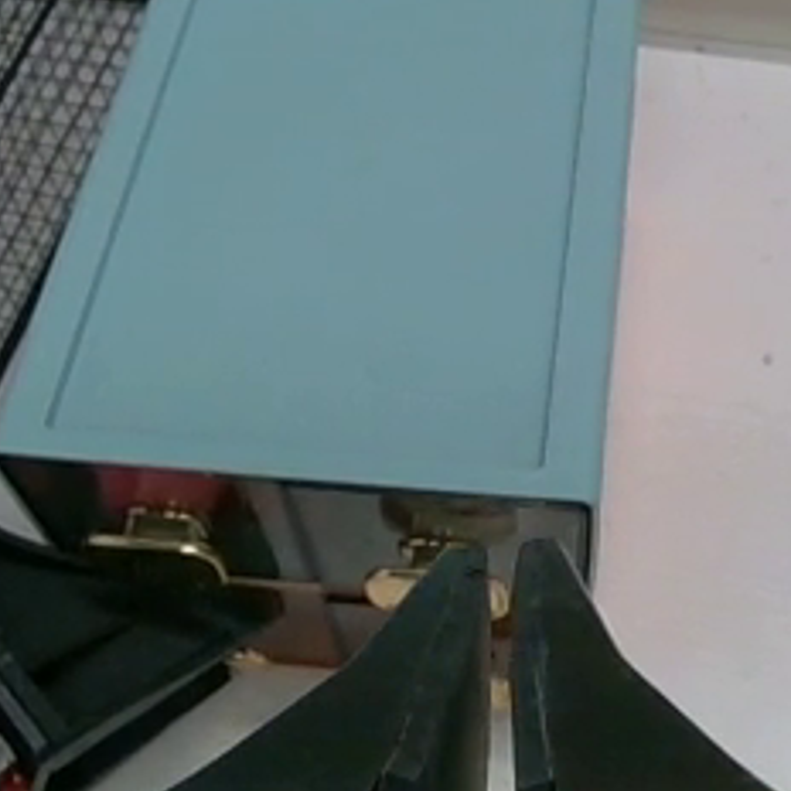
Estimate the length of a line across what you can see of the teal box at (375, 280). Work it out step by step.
Real span ≈ 16.0 cm
Edges: (58, 253), (615, 301)
Span in the image = sqrt((615 - 58)^2 + (301 - 253)^2) = 559 px
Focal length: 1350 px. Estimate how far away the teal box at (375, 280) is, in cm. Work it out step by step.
Depth = focal length * real span / span in the image = 1350 * 16.0 / 559 = 38.6 cm
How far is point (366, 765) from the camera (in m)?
0.085
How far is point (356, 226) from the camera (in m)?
0.393
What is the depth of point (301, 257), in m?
0.387
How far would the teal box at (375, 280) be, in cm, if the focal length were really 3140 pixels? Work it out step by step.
Depth = focal length * real span / span in the image = 3140 * 16.0 / 559 = 89.9 cm
